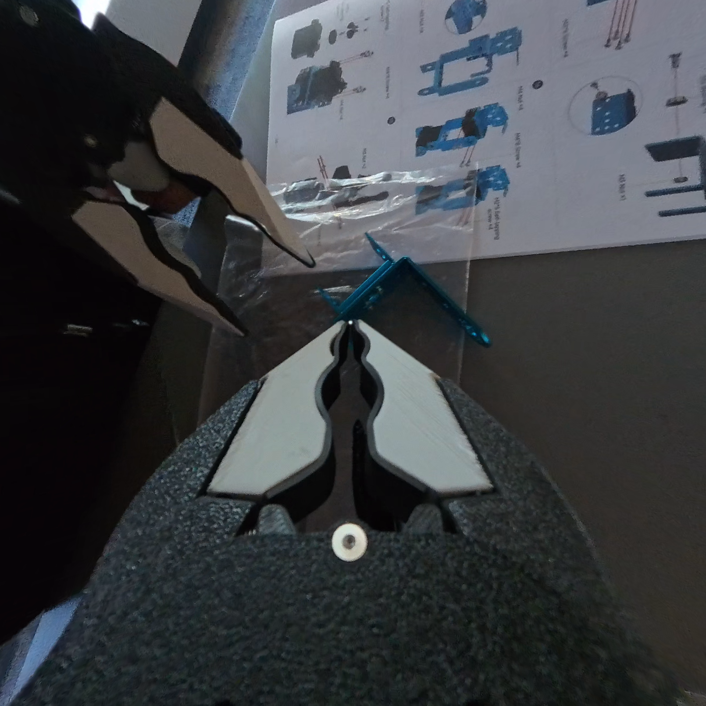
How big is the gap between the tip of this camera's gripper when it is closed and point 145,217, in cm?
13.1

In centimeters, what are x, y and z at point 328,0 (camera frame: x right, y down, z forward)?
(-1.8, -26.1, 22.0)

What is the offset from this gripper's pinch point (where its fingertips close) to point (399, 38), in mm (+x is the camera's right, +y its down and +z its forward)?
(32, -197, 47)

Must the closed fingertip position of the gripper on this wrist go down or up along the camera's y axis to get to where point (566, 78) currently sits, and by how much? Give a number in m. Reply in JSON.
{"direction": "up", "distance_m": 0.140}

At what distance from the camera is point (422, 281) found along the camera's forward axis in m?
0.171

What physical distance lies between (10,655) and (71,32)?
471 millimetres

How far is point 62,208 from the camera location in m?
0.148

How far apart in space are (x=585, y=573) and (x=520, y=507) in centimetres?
1.3

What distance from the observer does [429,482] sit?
65 mm

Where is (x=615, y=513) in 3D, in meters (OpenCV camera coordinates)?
(0.124, 0.076, 0.140)

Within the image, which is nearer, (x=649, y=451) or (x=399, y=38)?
(x=649, y=451)

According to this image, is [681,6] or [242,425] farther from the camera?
[681,6]

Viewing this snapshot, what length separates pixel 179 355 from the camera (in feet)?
0.749

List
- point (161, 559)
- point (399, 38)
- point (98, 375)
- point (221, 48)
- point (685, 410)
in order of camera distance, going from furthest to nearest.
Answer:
point (221, 48)
point (98, 375)
point (399, 38)
point (685, 410)
point (161, 559)

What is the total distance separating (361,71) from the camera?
0.207 metres

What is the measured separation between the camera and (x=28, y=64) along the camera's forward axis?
126 millimetres

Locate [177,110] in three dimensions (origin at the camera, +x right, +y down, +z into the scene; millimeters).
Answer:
(-85, -117, 143)

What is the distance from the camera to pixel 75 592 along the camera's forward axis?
0.758ft

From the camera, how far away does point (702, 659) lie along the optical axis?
12.6cm

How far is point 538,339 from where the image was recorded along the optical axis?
6.25 inches

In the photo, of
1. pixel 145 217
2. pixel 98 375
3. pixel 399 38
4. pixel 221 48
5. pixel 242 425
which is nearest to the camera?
pixel 242 425

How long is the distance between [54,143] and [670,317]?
301 millimetres

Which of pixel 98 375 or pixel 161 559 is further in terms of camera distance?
pixel 98 375

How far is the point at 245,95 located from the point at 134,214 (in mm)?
158

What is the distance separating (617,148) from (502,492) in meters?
0.199

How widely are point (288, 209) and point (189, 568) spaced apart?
21.7 centimetres

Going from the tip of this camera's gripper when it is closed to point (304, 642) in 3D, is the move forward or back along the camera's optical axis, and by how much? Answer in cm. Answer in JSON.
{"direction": "back", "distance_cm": 11.1}
